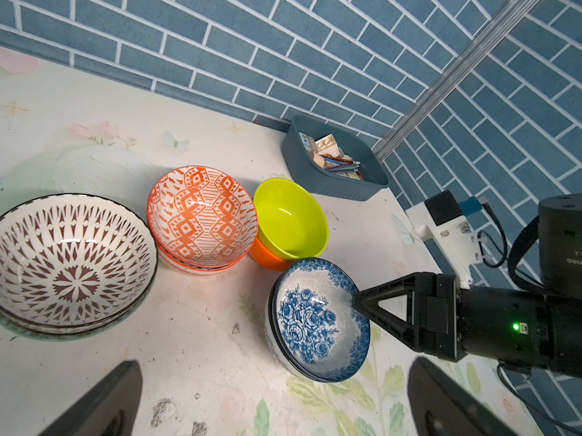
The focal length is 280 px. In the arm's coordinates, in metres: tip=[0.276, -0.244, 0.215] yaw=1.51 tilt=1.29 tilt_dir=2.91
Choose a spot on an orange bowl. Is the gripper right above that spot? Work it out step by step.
Orange bowl: pixel (264, 256)
Going straight down, the gripper lands: below the image
Offset right in the image ≈ 0.082 m
Offset up in the image ≈ 0.168 m
Image right, in the arm's axes = (cos(yaw), sin(yaw)) = (cos(1.51), sin(1.51)) = (0.061, 0.998)
Image up, in the arm's axes = (-sin(yaw), cos(yaw)) = (-0.998, 0.061)
Move = offset right · image right + offset up · image up = 0.082 · (0.061, 0.998) + 0.168 · (-0.998, 0.061) = (-0.163, 0.092) m
New position = tip + move = (0.276, -0.244) + (-0.163, 0.092) = (0.113, -0.152) m
Length of the move = √((-0.163)² + 0.092²) = 0.187 m
Lined up (within 0.02 m)? 0.187 ≥ 0.02, so no
